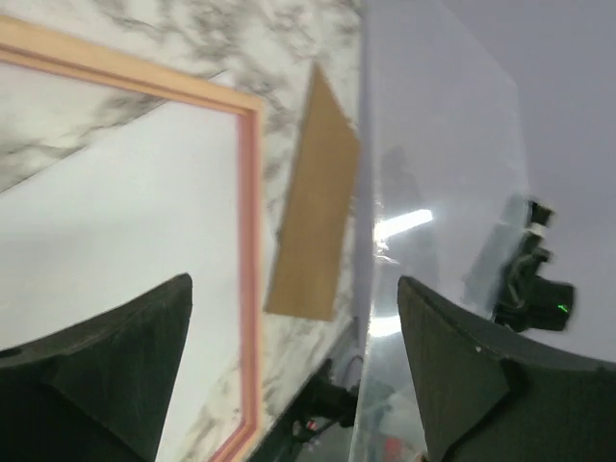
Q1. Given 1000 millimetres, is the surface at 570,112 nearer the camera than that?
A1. Yep

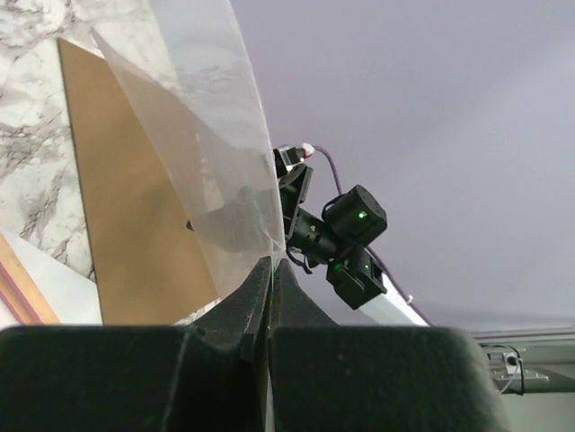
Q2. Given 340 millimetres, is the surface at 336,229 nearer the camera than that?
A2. Nope

